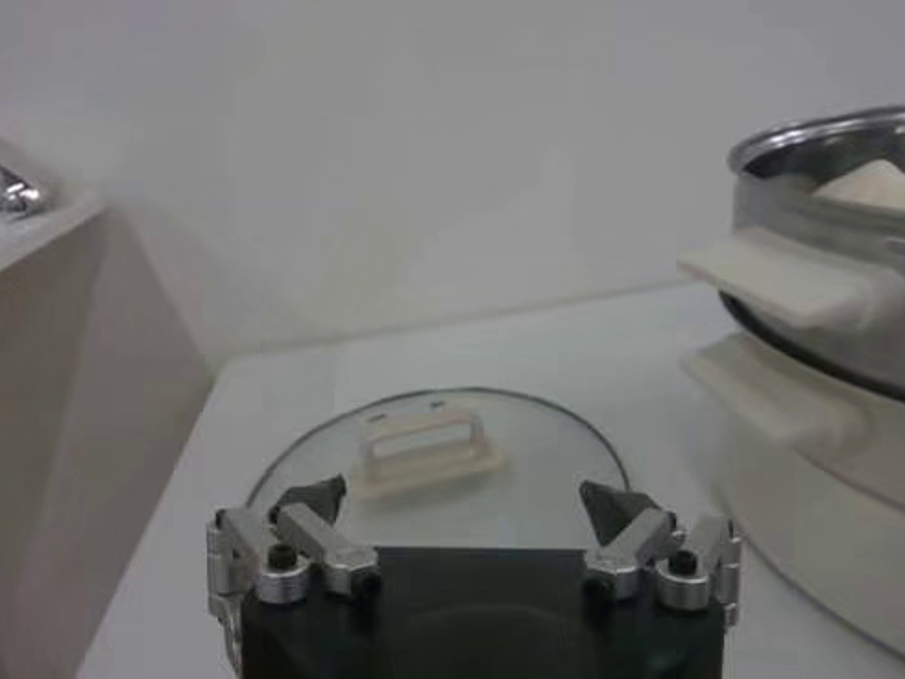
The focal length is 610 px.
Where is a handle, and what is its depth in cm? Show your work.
Position in the image: (819, 288)
Edges: (694, 251), (897, 315)
Size in the image = √((897 - 694)² + (315 - 251)²) = 213 px
Physical size ≈ 8.3 cm
Depth = focal length × physical size / size in the image = 610 × 8.3 / 213 = 23.8 cm
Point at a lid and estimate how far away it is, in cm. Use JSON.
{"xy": [462, 464], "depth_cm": 41.8}
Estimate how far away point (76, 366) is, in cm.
69.6
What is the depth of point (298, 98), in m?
0.59
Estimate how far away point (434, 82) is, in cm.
59.8
